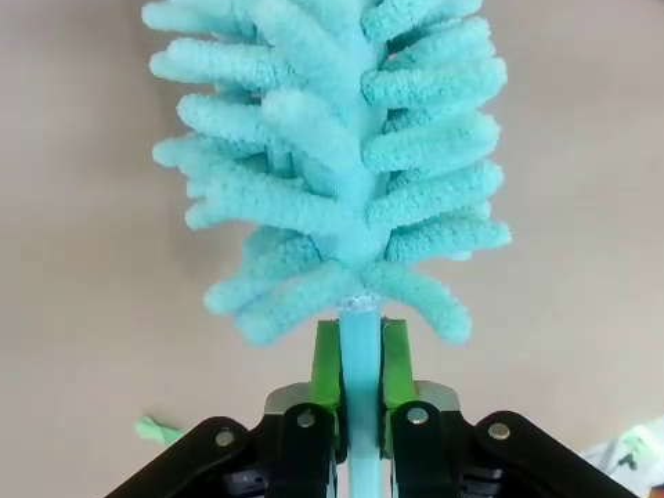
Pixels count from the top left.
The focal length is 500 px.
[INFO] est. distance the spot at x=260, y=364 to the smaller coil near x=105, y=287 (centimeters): Smaller coil not visible.
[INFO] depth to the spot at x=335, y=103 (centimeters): 9.0
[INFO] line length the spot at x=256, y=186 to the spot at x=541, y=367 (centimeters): 32.3
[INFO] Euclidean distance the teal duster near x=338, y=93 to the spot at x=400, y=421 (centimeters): 6.7
